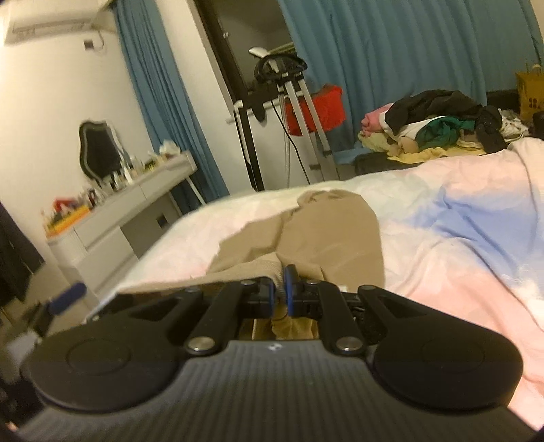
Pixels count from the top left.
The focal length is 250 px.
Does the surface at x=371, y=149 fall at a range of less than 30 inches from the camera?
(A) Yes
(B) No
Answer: B
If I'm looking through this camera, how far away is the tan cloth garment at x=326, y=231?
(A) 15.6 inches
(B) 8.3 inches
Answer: A
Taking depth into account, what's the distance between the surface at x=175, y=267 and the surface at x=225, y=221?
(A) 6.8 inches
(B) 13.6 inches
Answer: A
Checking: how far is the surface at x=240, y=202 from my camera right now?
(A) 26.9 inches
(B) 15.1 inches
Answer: A
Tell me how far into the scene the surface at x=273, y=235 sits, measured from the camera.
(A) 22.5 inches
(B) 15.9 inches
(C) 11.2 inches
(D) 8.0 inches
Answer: B
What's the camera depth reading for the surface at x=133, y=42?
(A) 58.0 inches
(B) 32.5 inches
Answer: A
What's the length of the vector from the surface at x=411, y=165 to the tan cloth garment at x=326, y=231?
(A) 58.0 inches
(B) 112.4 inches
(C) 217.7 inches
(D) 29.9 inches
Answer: D
